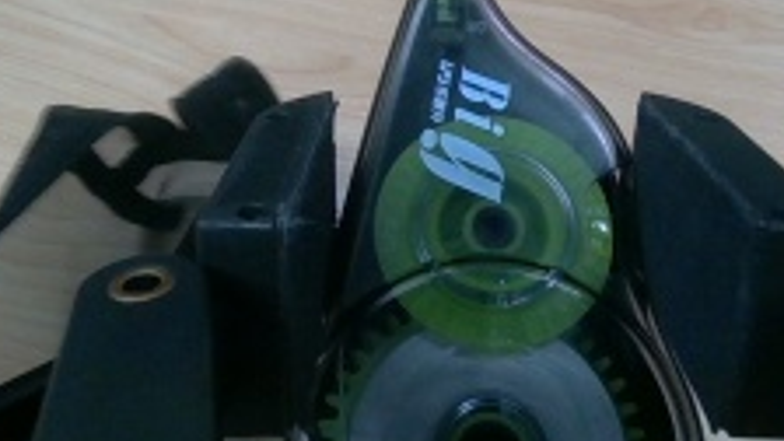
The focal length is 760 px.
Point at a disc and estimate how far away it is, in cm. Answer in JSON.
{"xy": [537, 229], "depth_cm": 8.7}
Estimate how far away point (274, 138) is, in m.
0.090
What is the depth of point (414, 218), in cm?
8.7
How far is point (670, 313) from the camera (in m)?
0.086
